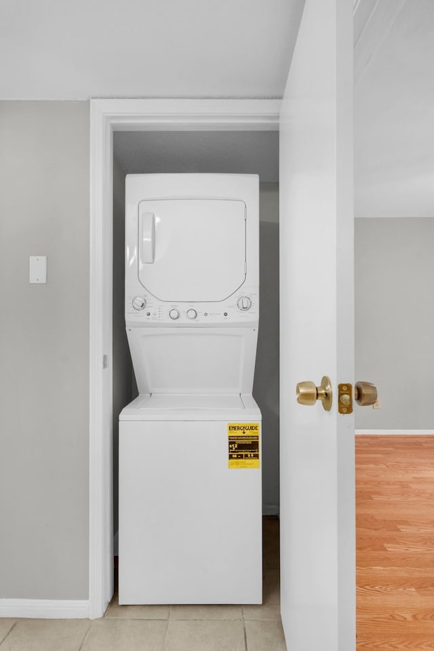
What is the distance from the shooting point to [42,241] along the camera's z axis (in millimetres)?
1939

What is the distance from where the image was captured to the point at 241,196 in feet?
7.11

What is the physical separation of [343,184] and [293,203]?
1.89ft

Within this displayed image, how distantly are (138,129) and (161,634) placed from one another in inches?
84.8

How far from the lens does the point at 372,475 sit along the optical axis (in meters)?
3.63

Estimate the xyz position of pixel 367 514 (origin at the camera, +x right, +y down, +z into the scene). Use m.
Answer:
(0.98, 1.22, 2.86)

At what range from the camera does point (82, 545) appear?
74.6 inches

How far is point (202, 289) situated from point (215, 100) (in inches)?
33.2

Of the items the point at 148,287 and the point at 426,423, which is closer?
the point at 148,287

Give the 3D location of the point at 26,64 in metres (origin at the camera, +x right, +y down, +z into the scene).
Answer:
(-0.72, -0.98, 1.67)

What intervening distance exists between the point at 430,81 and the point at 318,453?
193cm

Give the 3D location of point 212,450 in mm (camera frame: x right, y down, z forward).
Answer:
(-19, 542, 1915)

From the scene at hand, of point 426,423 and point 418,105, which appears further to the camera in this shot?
point 426,423

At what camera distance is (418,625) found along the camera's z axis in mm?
1830

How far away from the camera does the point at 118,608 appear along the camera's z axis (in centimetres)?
192

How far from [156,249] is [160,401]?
75 centimetres

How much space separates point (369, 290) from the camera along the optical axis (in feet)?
16.1

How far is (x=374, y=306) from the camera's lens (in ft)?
16.1

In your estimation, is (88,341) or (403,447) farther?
(403,447)

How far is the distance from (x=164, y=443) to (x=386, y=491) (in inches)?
84.7

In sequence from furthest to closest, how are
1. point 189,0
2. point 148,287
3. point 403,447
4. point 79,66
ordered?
point 403,447
point 148,287
point 79,66
point 189,0

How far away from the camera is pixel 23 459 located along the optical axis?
1.92 m

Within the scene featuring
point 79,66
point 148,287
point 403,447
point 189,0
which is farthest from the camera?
point 403,447
